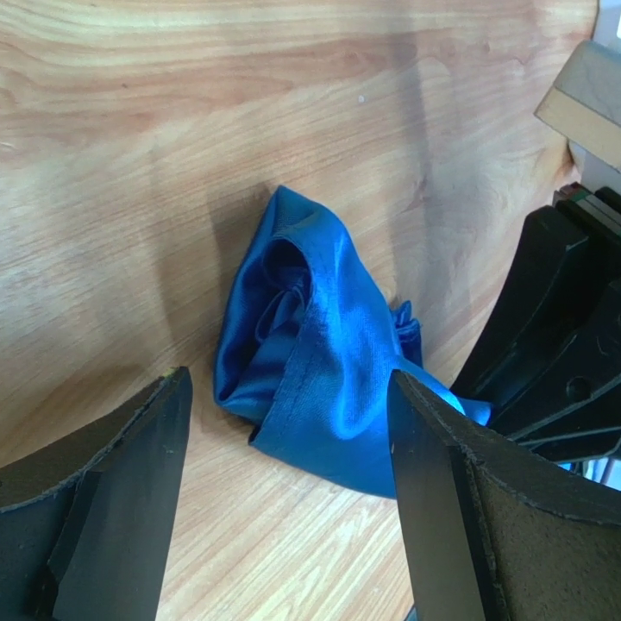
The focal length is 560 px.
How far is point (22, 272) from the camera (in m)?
0.126
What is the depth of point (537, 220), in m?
0.197
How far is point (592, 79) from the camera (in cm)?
14.6
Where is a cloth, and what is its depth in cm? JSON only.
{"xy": [316, 341], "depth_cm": 15.6}
